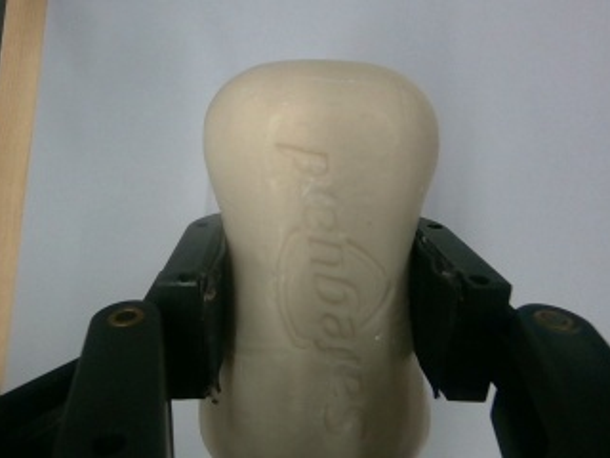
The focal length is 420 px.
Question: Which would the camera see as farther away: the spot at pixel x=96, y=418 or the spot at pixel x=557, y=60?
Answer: the spot at pixel x=557, y=60

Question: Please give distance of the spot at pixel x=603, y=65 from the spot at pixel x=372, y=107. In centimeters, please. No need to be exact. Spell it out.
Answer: thirty-three centimetres

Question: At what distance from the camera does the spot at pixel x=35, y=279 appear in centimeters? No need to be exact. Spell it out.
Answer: twenty-three centimetres

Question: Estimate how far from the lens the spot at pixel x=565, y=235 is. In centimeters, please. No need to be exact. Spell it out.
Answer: thirty centimetres

